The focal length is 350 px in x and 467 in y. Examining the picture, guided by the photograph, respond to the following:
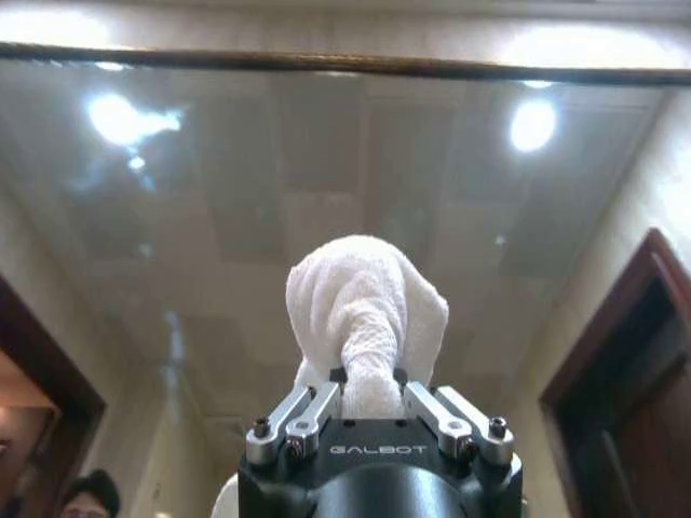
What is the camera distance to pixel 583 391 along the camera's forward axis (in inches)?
56.03

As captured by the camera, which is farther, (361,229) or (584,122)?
(361,229)

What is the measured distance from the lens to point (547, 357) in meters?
1.599

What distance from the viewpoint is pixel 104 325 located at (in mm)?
1700

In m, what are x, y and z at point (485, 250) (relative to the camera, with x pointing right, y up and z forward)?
(0.534, 0.037, 1.384)

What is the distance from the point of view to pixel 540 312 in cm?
158.6

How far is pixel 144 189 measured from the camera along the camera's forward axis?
125.1 centimetres

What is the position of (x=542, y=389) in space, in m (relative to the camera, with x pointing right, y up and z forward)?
(0.906, -0.445, 1.644)

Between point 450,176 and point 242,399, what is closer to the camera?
point 450,176

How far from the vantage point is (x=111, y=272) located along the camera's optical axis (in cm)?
149.3

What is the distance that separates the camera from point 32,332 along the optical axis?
136.8 cm

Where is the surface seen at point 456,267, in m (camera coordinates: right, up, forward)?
(0.434, -0.011, 1.437)

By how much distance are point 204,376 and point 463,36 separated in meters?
1.777

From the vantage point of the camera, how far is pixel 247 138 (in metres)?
1.128

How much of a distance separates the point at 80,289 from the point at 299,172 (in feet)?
3.779

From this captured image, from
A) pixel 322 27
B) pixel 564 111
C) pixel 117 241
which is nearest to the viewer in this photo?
pixel 322 27

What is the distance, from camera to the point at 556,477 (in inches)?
59.97

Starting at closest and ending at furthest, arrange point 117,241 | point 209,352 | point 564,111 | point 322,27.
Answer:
point 322,27, point 564,111, point 117,241, point 209,352

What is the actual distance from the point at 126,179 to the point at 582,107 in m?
1.507

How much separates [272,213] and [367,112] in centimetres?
45.4

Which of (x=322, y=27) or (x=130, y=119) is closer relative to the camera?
(x=322, y=27)

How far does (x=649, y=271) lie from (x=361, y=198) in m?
0.914

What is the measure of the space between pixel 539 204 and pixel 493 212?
6.19 inches
